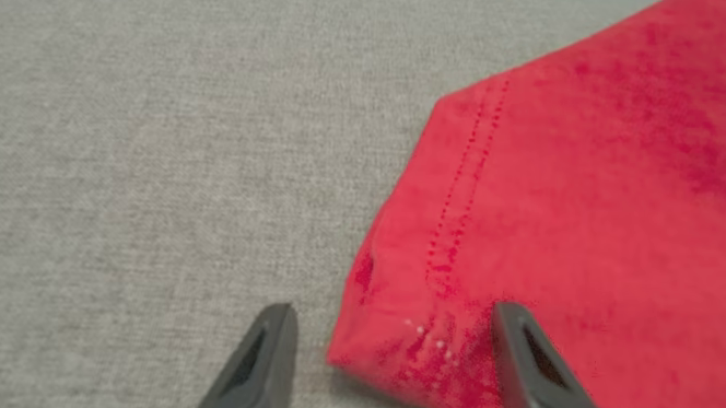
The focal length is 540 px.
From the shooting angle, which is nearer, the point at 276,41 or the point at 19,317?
the point at 19,317

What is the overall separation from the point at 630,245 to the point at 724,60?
0.058m

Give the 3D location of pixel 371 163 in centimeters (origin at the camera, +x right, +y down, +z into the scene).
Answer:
(0.2, -1.0, 14.2)

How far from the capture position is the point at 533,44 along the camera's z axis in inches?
7.96

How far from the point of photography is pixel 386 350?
3.48 inches

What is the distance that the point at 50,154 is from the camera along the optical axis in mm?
141

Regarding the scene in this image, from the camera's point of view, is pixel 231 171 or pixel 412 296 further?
pixel 231 171

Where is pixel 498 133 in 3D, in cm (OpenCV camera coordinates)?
(3.5, -1.8, 14.1)

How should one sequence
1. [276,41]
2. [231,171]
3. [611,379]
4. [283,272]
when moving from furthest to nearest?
1. [276,41]
2. [231,171]
3. [283,272]
4. [611,379]

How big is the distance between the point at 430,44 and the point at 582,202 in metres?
0.097

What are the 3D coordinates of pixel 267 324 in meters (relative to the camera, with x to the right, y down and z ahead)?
(-0.017, 0.021, 0.095)

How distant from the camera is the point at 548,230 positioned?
11.8 cm

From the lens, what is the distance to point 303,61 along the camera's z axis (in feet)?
0.600

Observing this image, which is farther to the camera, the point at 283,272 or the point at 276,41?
the point at 276,41

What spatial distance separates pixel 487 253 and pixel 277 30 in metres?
0.126

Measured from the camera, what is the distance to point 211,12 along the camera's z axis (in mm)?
213

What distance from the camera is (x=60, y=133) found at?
0.148 m

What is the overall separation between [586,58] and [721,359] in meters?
0.087

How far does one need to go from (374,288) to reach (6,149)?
104 mm

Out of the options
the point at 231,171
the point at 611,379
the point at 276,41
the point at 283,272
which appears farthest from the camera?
the point at 276,41

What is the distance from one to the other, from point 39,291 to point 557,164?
11.8 centimetres

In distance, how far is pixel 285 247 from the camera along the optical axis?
0.119 metres

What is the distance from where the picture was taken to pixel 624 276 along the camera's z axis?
0.107m
